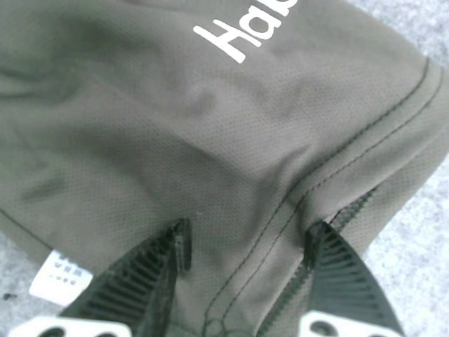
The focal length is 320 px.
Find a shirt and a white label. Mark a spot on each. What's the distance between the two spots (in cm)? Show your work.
Shirt: at (175, 126), depth ≈ 13.2 cm
White label: at (59, 272), depth ≈ 13.6 cm
Offset across the image ≈ 8.0 cm
Depth offset = 13.6 − 13.2 = 0.4 cm
Distance = √(offset across the image² + depth offset²) = √(8.0² + 0.4²) = 8.0 cm
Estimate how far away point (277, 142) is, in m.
0.14
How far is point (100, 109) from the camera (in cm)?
13.4
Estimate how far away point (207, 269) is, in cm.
13.9
